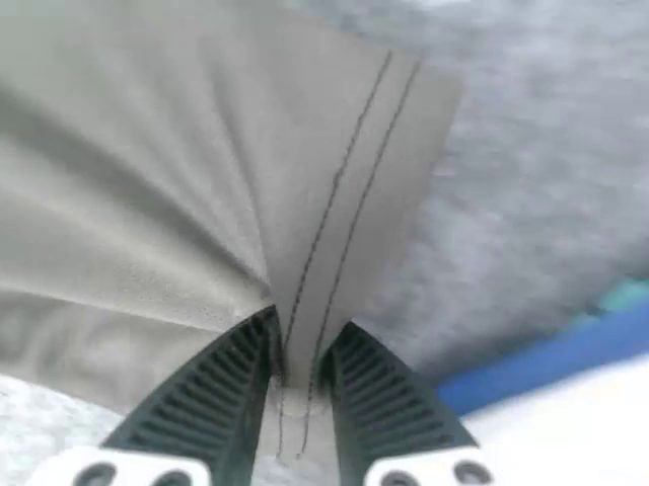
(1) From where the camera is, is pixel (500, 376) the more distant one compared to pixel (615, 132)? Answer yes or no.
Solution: yes
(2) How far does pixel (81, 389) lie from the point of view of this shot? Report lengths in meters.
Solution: around 0.184 meters
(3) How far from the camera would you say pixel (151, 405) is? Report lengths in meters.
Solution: around 0.086 meters
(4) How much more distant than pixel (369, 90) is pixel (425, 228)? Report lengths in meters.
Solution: around 0.032 meters
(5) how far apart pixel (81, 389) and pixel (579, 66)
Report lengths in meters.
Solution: around 0.215 meters
